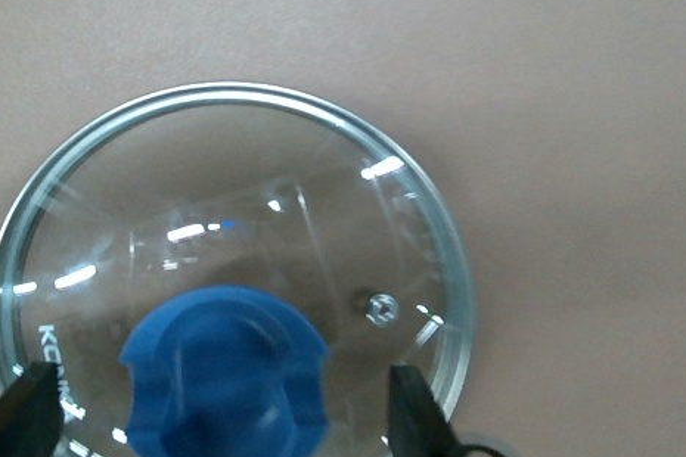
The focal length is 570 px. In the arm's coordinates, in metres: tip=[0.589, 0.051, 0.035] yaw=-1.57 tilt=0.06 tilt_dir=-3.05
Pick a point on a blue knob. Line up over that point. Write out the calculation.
Blue knob: pixel (226, 389)
Spot straight below the gripper: (226, 377)
Gap right in the image ~ 0.000 m
Gap up in the image ~ -0.002 m
Image right, in the arm's axes = (cos(yaw), sin(yaw)) = (cos(-1.57), sin(-1.57)) = (0.001, -1.000)
Image up, in the arm's axes = (-sin(yaw), cos(yaw)) = (1.000, 0.001)
Move = gap right * image right + gap up * image up = 0.000 * (0.001, -1.000) + (-0.002) * (1.000, 0.001) = (-0.002, 0.000) m
Target = tip + move = (0.589, 0.051) + (-0.002, 0.000) = (0.587, 0.051) m
Distance to move = sqrt((-0.002)**2 + 0.000**2) = 0.002 m
Lined up already (within 0.02 m)? 0.002 < 0.02, so yes
